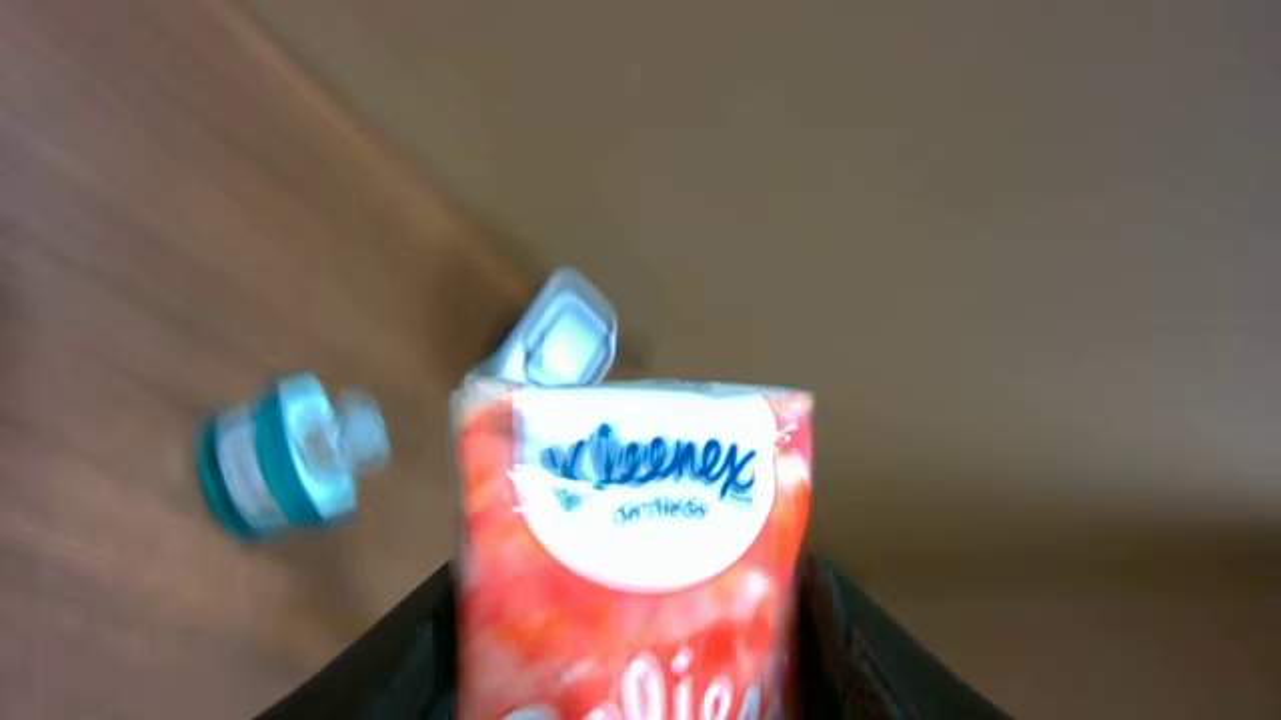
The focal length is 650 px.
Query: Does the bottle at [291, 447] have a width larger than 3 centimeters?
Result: yes
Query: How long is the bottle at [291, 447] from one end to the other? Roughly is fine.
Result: 13 centimeters
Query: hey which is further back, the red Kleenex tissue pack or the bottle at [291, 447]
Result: the bottle
